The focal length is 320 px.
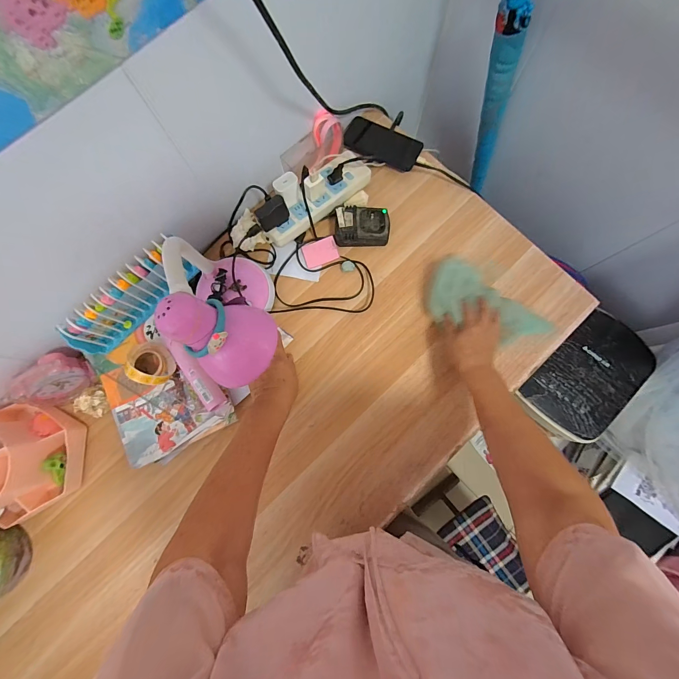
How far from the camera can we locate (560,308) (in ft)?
1.95

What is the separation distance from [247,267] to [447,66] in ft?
2.19

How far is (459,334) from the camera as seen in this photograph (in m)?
0.51

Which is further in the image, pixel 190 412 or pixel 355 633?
pixel 190 412

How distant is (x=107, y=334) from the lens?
546mm

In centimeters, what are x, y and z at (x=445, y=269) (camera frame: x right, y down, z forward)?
(18.8, -12.4, 56.1)

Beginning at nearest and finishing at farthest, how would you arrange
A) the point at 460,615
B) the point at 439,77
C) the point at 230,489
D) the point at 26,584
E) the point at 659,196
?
the point at 460,615 → the point at 230,489 → the point at 26,584 → the point at 659,196 → the point at 439,77

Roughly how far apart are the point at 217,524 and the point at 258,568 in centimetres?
27.9

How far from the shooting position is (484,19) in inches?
25.01

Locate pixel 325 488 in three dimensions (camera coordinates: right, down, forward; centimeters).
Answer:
(-2.4, 25.7, 54.8)

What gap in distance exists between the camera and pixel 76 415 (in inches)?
22.06

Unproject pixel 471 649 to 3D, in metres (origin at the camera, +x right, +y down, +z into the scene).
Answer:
(0.084, 0.196, 0.201)

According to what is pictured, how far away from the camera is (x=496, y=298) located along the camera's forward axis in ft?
1.89

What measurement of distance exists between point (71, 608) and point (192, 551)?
455mm

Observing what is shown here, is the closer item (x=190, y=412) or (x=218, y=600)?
(x=218, y=600)

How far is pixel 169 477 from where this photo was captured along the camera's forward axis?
0.55 m

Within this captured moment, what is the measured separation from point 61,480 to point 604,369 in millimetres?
1066

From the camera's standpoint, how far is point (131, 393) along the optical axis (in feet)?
1.81

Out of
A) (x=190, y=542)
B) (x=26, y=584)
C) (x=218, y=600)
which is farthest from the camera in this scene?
(x=26, y=584)

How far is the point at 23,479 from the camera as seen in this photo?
493 mm

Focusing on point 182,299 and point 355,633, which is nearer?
point 355,633

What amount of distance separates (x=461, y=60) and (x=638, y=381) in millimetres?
806

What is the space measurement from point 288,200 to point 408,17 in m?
0.43
